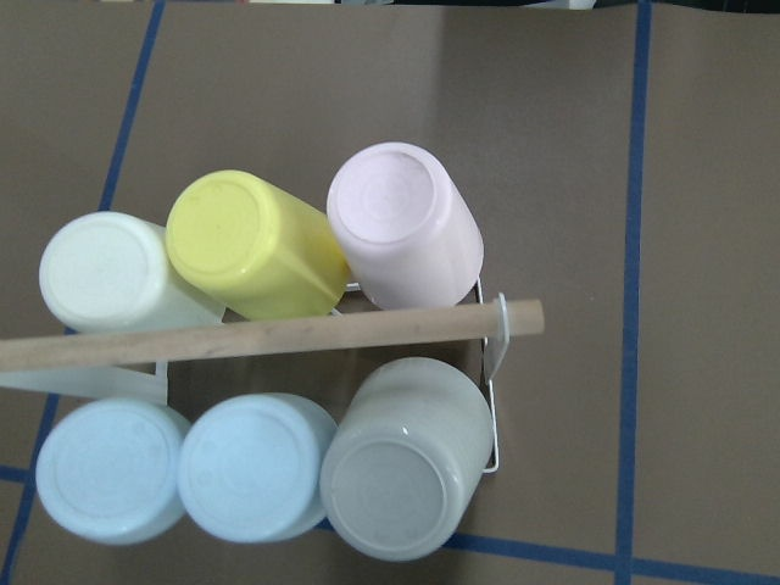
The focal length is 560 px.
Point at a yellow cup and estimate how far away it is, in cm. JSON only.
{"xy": [245, 240], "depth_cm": 24.9}
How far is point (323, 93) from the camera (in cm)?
44.7
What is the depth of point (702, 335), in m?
0.371
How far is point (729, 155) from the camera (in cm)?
39.8
